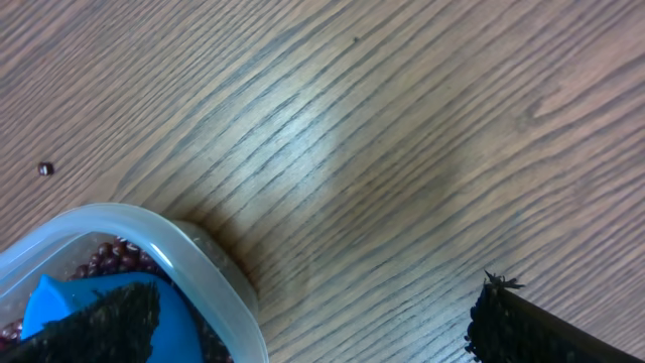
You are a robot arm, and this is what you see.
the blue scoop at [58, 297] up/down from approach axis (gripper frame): 2.1 cm down
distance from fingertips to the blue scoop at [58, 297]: 10.4 cm
